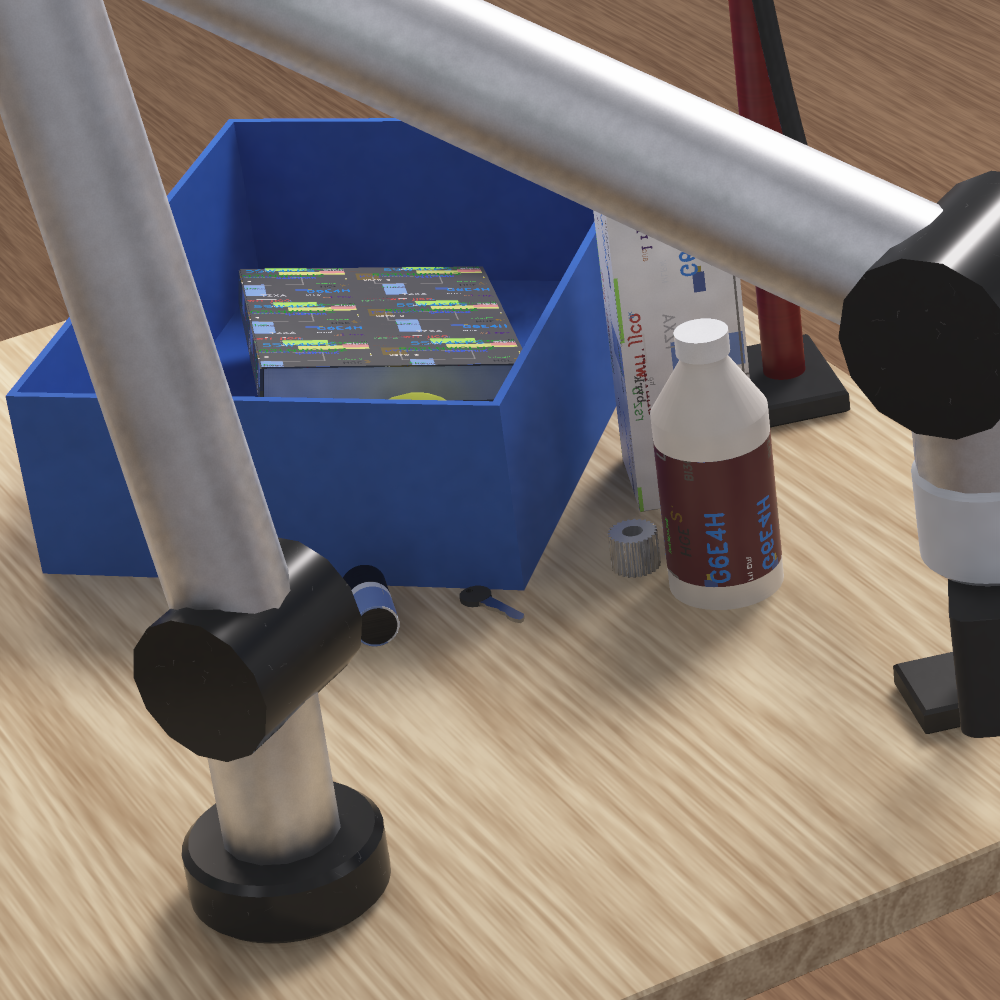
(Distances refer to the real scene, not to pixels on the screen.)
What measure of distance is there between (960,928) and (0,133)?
242.9 cm

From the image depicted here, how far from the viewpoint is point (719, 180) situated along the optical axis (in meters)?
1.42

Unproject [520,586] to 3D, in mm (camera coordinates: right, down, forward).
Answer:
(12, 50, 2032)

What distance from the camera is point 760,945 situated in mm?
1711

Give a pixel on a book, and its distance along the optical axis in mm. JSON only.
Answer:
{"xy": [376, 332], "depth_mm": 2184}

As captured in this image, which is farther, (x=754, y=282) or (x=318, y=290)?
(x=318, y=290)

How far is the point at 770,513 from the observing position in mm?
1976

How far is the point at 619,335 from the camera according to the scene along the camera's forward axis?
2042 mm

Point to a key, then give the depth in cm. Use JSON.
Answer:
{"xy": [488, 602], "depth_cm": 202.0}

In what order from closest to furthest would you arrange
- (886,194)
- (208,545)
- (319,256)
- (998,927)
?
(886,194) < (208,545) < (319,256) < (998,927)

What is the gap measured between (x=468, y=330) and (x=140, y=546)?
10.04 inches

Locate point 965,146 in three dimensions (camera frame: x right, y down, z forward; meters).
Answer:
(0.614, -0.466, 4.674)

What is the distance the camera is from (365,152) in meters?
2.37

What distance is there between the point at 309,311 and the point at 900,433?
38.0 centimetres

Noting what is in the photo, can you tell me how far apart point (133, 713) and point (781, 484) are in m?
0.42

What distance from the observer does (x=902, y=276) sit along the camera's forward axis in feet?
4.50

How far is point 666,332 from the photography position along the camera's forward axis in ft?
6.70

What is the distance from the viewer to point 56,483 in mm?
2083

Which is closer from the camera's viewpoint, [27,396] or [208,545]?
[208,545]
